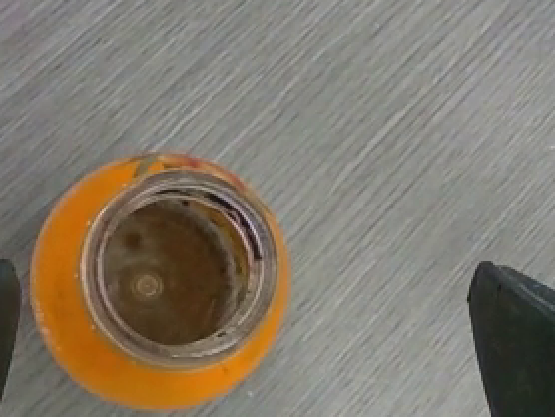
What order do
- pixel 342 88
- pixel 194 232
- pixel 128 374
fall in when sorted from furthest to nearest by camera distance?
pixel 342 88
pixel 194 232
pixel 128 374

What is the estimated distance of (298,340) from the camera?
26.6cm

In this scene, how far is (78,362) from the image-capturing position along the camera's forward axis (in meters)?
0.177

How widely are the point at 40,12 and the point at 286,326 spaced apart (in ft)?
0.439

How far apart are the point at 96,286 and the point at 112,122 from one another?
4.63 inches

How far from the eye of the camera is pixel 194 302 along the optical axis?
0.256 metres

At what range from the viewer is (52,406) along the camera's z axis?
0.246 metres

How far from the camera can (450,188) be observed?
0.286 metres

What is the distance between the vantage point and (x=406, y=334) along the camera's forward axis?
0.275 meters

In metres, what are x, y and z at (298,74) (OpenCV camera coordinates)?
(0.007, -0.048, 0.278)

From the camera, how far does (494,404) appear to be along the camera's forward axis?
13.7 centimetres

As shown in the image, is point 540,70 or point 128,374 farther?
point 540,70

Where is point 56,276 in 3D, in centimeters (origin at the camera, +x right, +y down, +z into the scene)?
(-4.9, 1.5, 17.4)

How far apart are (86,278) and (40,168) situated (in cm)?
11.1

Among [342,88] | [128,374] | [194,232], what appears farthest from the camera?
[342,88]

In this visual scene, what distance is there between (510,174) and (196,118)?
0.118m

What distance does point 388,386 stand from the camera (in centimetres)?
27.1

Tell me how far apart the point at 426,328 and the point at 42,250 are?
14.8 cm

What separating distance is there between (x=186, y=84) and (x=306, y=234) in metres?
0.066

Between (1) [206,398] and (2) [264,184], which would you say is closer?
(1) [206,398]

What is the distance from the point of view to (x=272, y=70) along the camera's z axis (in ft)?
0.906

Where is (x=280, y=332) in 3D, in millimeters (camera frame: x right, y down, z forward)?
(1, 41, 265)
